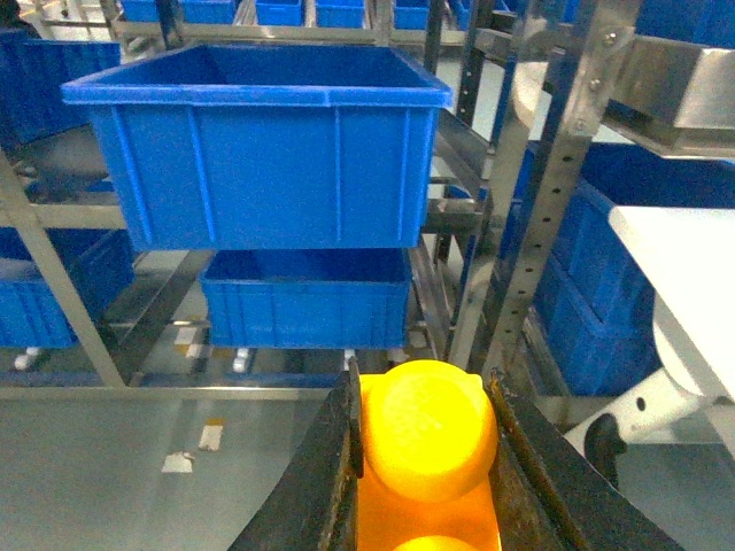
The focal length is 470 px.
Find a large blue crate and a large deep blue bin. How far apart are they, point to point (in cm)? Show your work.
Large blue crate: pixel (236, 146), depth ≈ 45.0 cm
Large deep blue bin: pixel (95, 255), depth ≈ 103.0 cm
Gap in the image plane ≈ 49.6 cm
Depth gap = 103.0 - 45.0 = 58.0 cm
Straight-line distance = √(gap in the image plane² + depth gap²) = √(49.6² + 58.0²) = 76.3 cm
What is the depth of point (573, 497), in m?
0.067
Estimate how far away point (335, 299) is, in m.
0.935
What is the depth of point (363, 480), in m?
0.092
